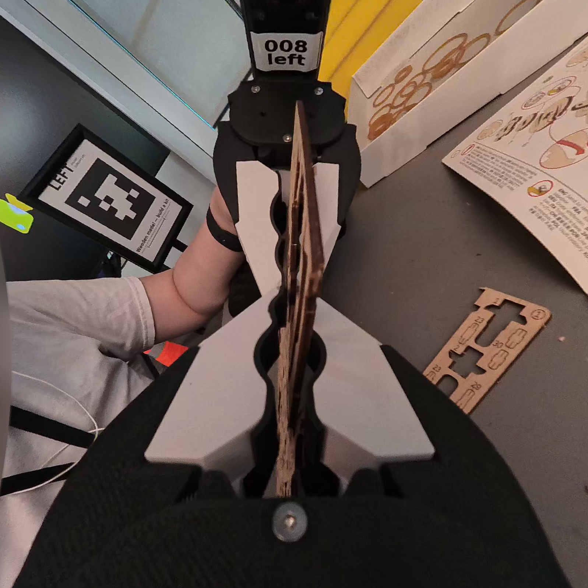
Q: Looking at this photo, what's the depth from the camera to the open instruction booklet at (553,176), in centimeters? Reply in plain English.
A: The distance from the camera to the open instruction booklet at (553,176) is 13.7 centimeters.
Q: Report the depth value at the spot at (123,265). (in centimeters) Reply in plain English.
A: From the viewpoint of this photo, the spot at (123,265) is 207.1 centimeters away.
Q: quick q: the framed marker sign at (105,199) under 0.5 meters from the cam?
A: Nope.
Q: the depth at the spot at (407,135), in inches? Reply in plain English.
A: The range from the camera to the spot at (407,135) is 9.6 inches.
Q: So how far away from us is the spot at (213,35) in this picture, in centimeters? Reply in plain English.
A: The distance between the lens and the spot at (213,35) is 229.0 centimeters.
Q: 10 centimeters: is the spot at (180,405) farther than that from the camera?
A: Nope.
